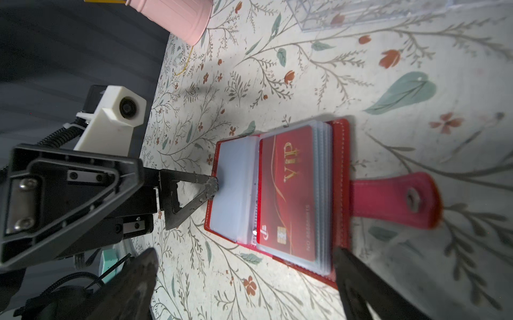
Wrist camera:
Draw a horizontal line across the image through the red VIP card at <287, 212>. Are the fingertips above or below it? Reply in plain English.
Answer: The fingertips appear below the red VIP card at <287, 212> in the image.
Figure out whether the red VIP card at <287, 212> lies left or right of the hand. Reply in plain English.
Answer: To reach the red VIP card at <287, 212>, the hand has to go right.
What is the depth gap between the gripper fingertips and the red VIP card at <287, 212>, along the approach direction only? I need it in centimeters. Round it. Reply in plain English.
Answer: The forward offset of the red VIP card at <287, 212> from the gripper's fingertips along the gripper's axis is 4 centimeters.
